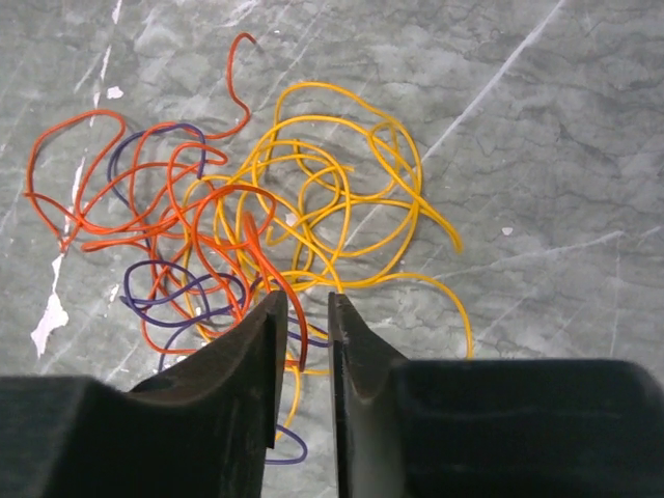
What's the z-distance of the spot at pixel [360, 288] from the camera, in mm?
Around 214 millimeters.
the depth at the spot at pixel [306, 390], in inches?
That's 8.8 inches.
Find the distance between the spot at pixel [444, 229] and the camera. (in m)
I'd estimate 0.205 meters.
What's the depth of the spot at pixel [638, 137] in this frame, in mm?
Approximately 188 millimeters.
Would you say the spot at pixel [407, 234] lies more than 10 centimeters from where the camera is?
yes
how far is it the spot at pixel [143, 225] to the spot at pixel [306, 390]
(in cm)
It's about 11.8 centimeters.
